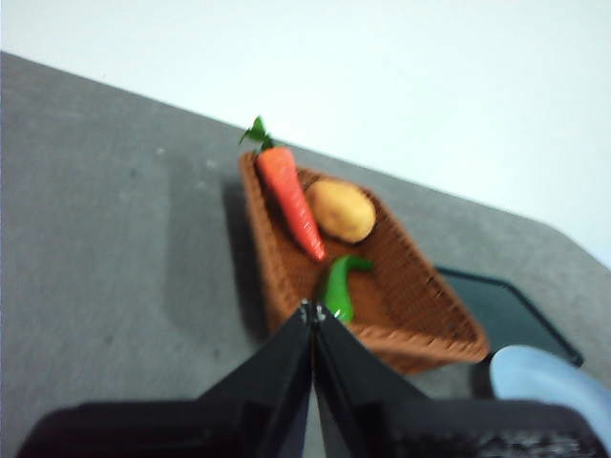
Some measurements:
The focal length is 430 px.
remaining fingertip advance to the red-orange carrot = 352 mm.
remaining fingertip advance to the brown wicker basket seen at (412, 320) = 244 mm.
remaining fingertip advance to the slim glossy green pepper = 203 mm.
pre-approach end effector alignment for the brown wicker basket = Right by 96 mm / down by 155 mm.
